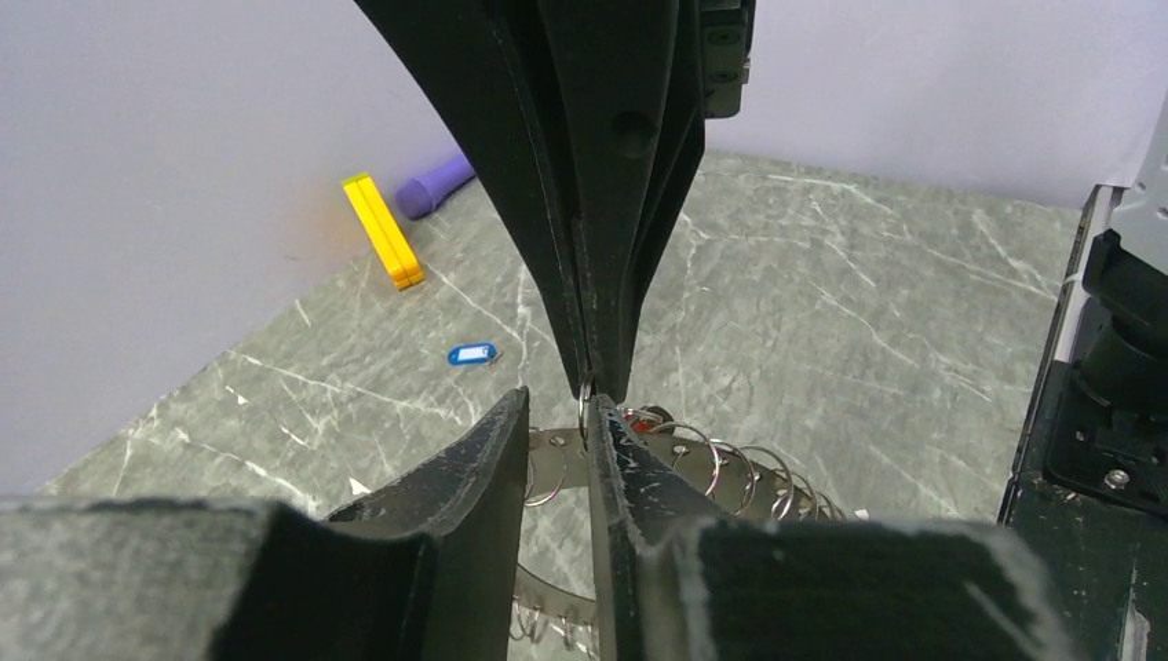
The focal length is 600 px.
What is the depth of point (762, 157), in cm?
75.6
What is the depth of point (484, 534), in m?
0.080
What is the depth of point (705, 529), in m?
0.033
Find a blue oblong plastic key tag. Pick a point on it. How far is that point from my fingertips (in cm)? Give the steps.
Where the fingertips would meet: pixel (558, 404), depth ~ 14.9 cm
Blue oblong plastic key tag: pixel (468, 354), depth ~ 57.9 cm
Ahead = object depth - fingertip depth = 57.9 - 14.9 = 43.0 cm
Right of the fingertips ~ -10.4 cm
Down from the fingertips ~ 0.2 cm
Distance = sqrt(ahead**2 + right**2 + down**2) = sqrt(43.0**2 + (-10.4)**2 + 0.2**2) = 44.2 cm
